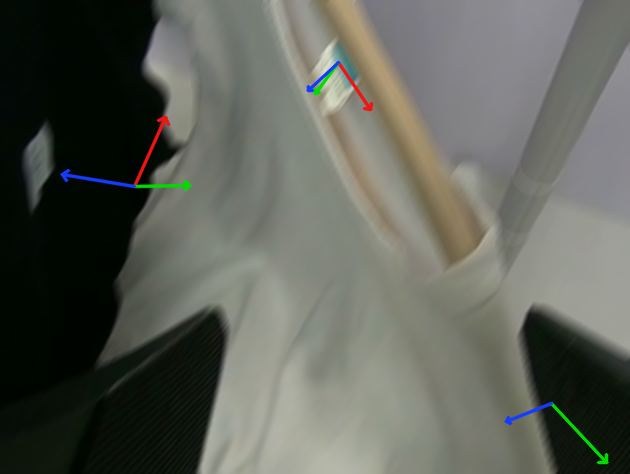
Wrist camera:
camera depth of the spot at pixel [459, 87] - 525 mm
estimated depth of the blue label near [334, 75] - 230 mm
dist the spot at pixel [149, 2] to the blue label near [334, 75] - 423 mm
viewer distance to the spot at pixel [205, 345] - 135 mm
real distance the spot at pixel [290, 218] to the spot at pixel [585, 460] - 381 mm
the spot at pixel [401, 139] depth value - 171 mm
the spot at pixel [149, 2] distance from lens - 581 mm
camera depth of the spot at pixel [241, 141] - 493 mm
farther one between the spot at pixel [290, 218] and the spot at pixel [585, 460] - the spot at pixel [290, 218]
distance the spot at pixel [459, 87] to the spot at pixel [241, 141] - 207 mm
